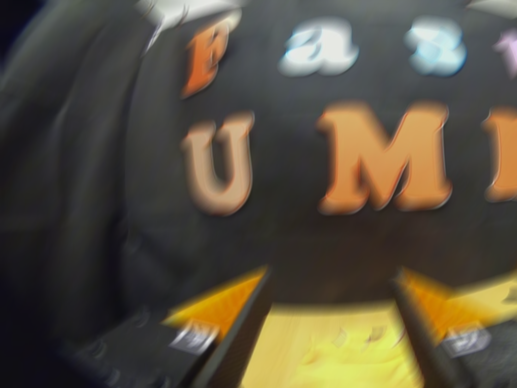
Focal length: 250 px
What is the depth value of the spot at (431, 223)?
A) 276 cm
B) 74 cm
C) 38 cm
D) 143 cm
C) 38 cm
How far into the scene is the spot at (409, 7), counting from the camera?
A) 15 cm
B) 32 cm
B) 32 cm
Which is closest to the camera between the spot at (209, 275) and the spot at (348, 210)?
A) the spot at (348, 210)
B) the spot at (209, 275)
A) the spot at (348, 210)
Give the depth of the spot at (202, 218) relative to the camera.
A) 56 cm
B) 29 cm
A) 56 cm
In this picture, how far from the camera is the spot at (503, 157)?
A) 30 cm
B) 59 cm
A) 30 cm
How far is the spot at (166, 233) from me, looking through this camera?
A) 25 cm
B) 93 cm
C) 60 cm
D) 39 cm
C) 60 cm
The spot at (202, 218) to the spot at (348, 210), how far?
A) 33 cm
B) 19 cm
A) 33 cm
